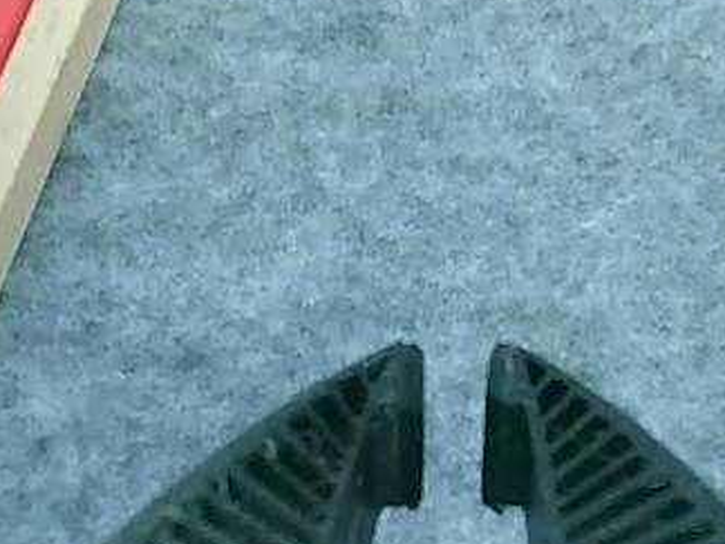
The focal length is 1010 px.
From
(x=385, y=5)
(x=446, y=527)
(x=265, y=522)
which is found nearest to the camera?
(x=265, y=522)

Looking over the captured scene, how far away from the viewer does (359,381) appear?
0.120 meters

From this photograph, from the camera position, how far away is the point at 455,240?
0.162m

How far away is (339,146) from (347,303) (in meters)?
0.027

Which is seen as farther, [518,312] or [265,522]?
[518,312]

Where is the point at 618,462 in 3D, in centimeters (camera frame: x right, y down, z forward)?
(2.6, 1.9, 10.2)

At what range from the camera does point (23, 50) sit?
171 mm

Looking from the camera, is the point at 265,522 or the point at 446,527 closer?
the point at 265,522

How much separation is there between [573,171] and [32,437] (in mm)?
94

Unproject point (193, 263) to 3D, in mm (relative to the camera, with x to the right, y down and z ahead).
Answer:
(-27, -2, 167)

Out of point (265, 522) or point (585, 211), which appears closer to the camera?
point (265, 522)

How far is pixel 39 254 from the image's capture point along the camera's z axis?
0.172 m

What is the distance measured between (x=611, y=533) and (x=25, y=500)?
100mm

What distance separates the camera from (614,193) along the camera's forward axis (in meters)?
0.159

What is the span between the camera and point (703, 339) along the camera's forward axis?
15.2cm

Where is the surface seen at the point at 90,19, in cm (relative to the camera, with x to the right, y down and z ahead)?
(-4.5, -4.3, 17.4)

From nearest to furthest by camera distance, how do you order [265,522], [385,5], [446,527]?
[265,522], [446,527], [385,5]

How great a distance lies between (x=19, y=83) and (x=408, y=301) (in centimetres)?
7.3

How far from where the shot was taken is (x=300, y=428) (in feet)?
0.374

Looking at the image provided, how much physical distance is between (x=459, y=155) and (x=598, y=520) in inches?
3.19

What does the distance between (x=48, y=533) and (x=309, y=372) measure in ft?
0.145

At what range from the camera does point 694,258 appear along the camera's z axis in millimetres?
155

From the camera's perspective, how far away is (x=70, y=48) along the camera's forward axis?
0.561ft
